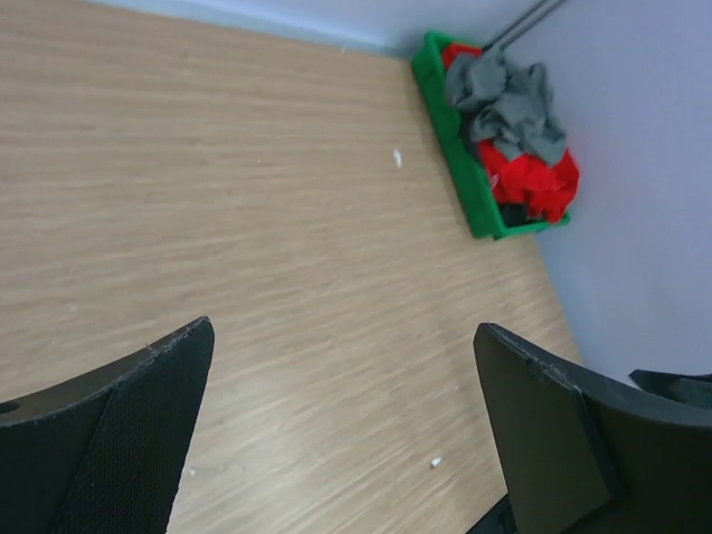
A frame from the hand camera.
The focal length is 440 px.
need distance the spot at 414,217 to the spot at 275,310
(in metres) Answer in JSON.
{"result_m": 0.283}
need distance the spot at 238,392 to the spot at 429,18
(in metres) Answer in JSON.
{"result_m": 0.661}
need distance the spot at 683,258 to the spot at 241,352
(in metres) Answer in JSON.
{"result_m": 0.713}
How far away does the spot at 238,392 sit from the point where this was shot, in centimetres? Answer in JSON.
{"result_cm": 42.8}
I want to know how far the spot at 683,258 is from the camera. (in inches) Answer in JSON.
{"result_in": 28.0}
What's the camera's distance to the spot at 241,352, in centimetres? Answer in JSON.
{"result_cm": 44.2}
